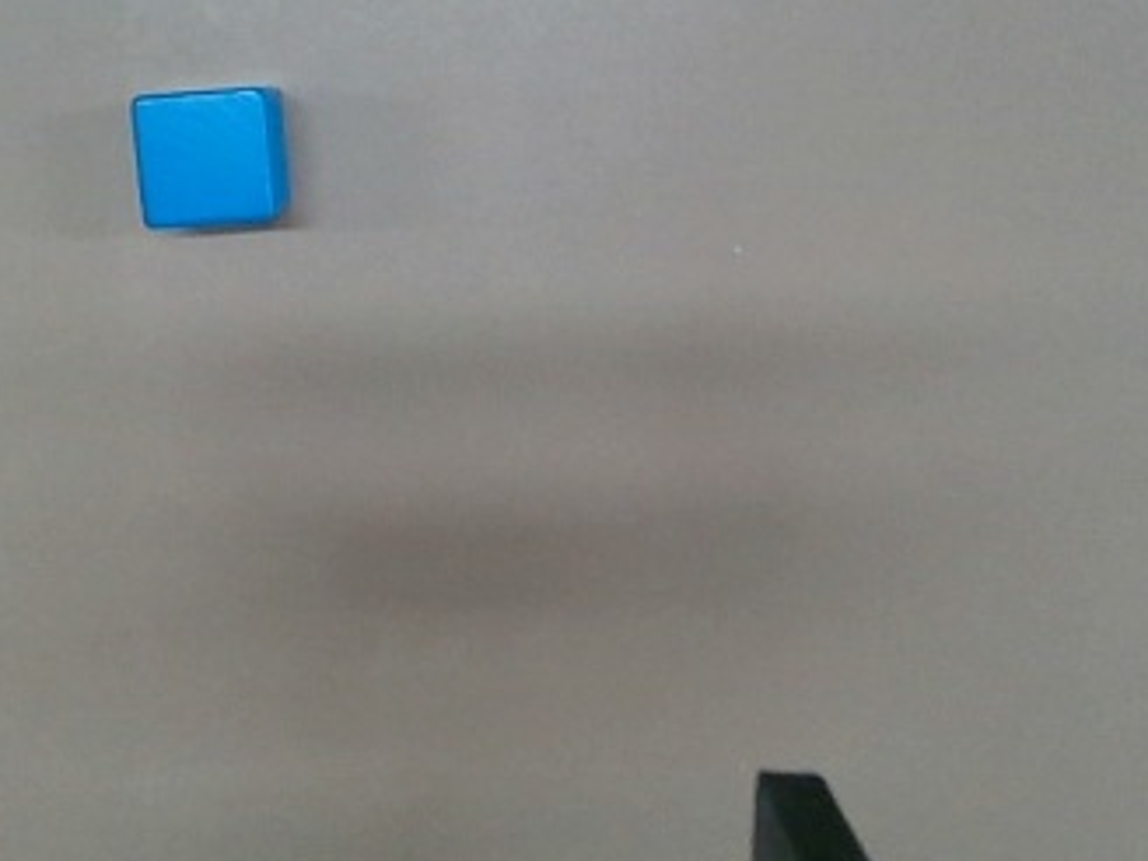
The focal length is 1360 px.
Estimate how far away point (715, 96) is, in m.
0.547
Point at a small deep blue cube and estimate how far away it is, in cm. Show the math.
Pixel: (211, 145)
Opposite edges: (139, 164), (286, 154)
Size in pixels = √((286 - 139)² + (164 - 154)²) = 147 px
Physical size ≈ 5.5 cm
Depth = focal length × physical size / size in pixels = 1360 × 5.5 / 147 = 50.9 cm
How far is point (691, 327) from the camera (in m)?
0.562
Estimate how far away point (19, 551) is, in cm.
58.0
